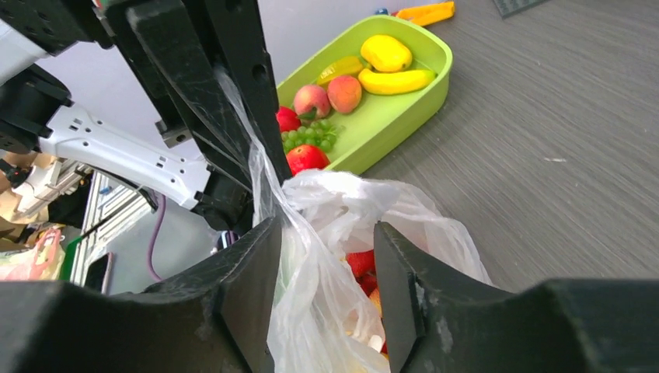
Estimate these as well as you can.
What depth does the camera see the banana at, in inches? Leave out the unit. Answer: 23
What's the distance to the lemon from the camera position, in inches? Leave out the unit. Answer: 24
Does the lemon fit in 5.6 inches of space side to side? Answer: Yes.
